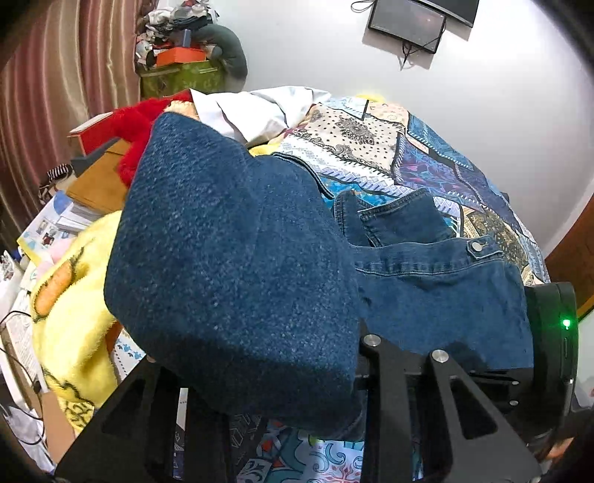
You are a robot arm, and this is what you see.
- Estimate the distance that separates the point at (310,96) and the point at (199,321). Measure in inches.
- 26.9 inches
- the depth at the point at (416,376)? Measure in inches.
- 2.5 inches
- Depth of the point at (199,321) from the viewer? Measure in inches.
- 1.9 inches
- If you stretched a string from the point at (364,156) straight to the point at (332,170), how long would it be? Measure in inches.
- 5.6 inches
- Based on this photo, what's the distance between the point at (313,75) and the point at (416,376)? Measure in inches.
- 59.4 inches
- which of the point at (351,201) and the point at (310,96) does the camera see from farther away
- The point at (310,96)
